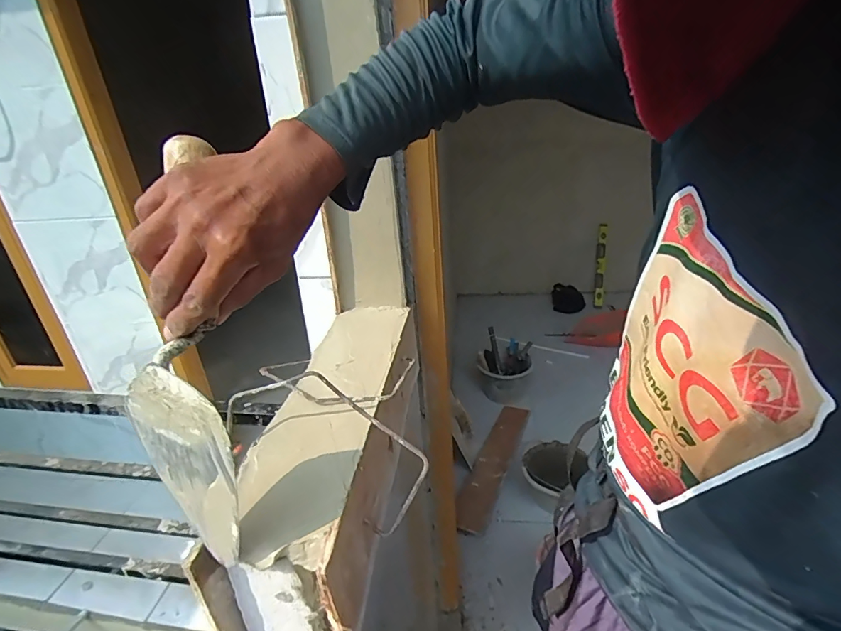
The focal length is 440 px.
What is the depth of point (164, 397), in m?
0.273
